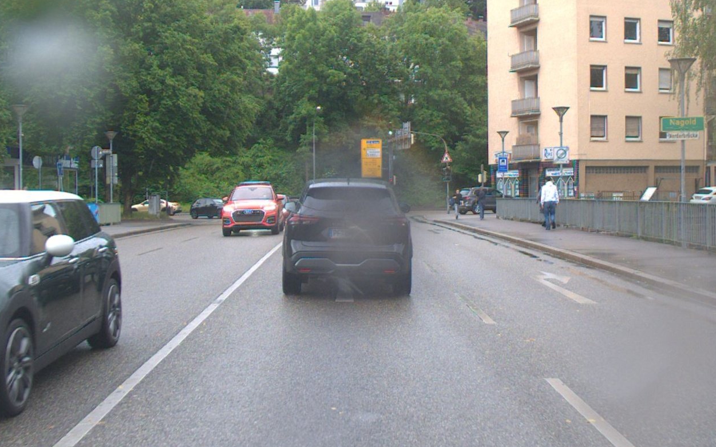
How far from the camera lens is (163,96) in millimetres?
52804

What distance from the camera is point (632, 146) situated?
56121 mm

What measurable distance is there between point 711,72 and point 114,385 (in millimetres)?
49828

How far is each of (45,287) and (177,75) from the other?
170 feet

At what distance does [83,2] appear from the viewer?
52141 mm

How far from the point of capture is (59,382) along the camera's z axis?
7139 mm

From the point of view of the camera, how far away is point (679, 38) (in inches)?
1975

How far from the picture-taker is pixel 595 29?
2365 inches

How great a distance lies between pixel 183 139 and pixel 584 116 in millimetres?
23869

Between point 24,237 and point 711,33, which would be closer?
point 24,237

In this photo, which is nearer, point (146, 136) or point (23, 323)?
point (23, 323)

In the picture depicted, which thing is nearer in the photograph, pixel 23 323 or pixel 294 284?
pixel 23 323

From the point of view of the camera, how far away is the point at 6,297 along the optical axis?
6.26 meters

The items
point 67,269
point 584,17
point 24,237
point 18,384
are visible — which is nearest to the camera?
point 18,384

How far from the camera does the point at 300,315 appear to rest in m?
10.9

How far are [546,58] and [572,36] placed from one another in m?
3.02

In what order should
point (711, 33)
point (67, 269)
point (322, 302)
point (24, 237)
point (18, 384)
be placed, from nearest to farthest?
point (18, 384), point (67, 269), point (24, 237), point (322, 302), point (711, 33)

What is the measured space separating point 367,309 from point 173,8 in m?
49.3

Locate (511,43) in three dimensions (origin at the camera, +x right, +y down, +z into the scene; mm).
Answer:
(10355, -11521, 61601)

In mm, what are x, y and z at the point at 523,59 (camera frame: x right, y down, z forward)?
(10730, -10143, 59222)

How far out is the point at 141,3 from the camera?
54.4 metres

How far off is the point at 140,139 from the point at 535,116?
24.9 meters

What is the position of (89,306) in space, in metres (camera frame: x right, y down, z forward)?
(-2.20, 0.64, 7.64)
